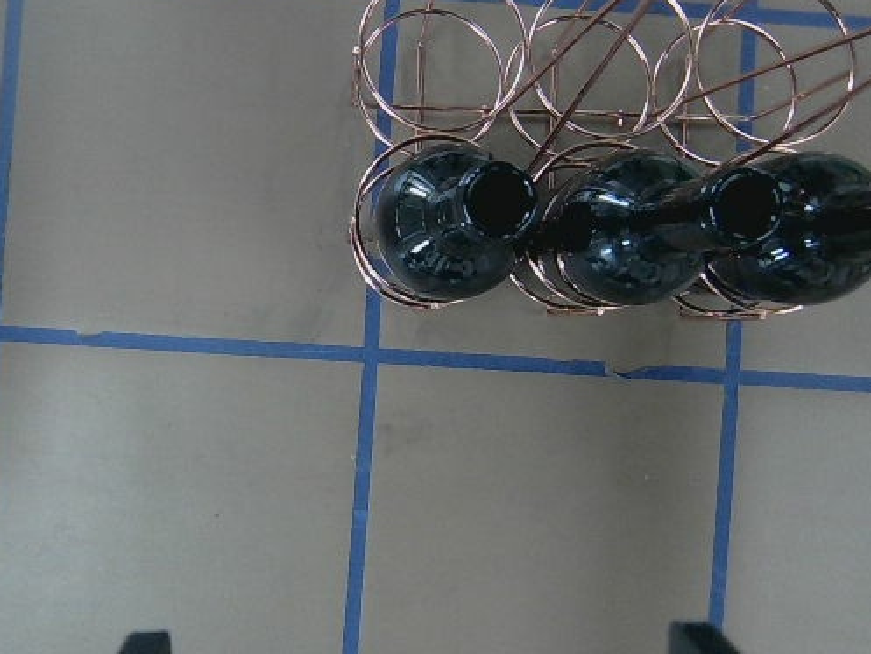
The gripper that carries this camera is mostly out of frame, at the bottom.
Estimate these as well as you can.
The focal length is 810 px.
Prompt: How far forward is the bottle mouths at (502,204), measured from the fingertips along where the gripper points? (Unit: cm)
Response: around 12.0 centimeters

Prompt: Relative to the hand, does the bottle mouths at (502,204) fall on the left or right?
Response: right

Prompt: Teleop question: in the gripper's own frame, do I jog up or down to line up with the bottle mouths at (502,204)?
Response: up

